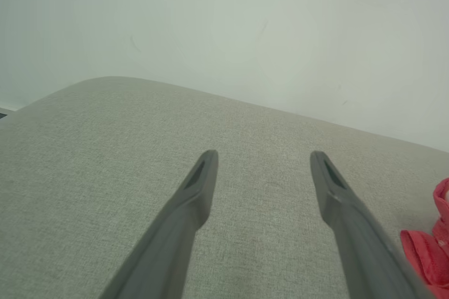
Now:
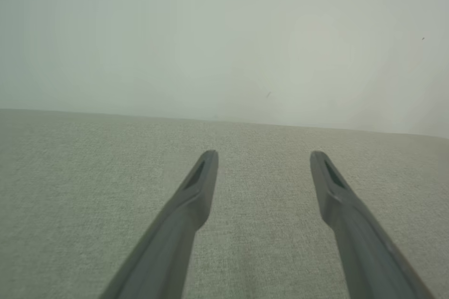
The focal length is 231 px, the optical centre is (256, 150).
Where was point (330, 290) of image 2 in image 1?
[389, 228]
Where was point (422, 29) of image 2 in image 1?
out of view
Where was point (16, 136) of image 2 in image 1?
[184, 100]
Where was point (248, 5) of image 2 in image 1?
[346, 25]
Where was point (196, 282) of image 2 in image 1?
[305, 198]
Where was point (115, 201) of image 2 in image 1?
[253, 147]
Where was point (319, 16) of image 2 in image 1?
[408, 39]
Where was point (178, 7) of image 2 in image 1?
[290, 23]
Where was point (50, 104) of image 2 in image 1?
[181, 85]
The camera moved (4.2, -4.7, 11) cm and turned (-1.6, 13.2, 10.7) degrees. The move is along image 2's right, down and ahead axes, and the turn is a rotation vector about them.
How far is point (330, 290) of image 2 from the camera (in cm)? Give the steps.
Same point in image 1: (389, 228)
Lens distortion: small
Without the rotation = (389, 228) rotated by (1.6, -13.2, -10.7) degrees = (335, 195)
Shift in y = 195 - 290 = -95 px
Pixels from centre = 195 - 150 = 45 px
Depth = (focal length * move down - pixels from centre * move ahead) / shift = (231 * (-4.7) - 45 * 11) / (-95) = (-1085.7 - 495) / (-95) = -1580.7 / (-95) = 16.6 cm
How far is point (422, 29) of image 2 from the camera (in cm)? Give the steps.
Same point in image 1: out of view, so can't triangulate
Estimated depth ≈ 56.9 cm
